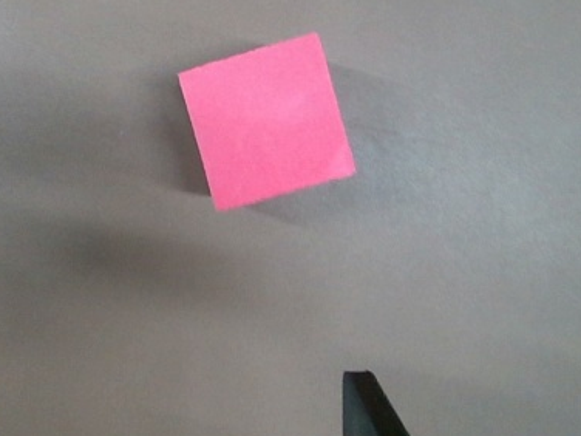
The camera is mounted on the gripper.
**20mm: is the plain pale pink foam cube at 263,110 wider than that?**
Yes

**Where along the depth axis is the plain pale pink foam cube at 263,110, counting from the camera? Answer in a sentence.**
Looking through the camera, the plain pale pink foam cube at 263,110 is about 244mm away.

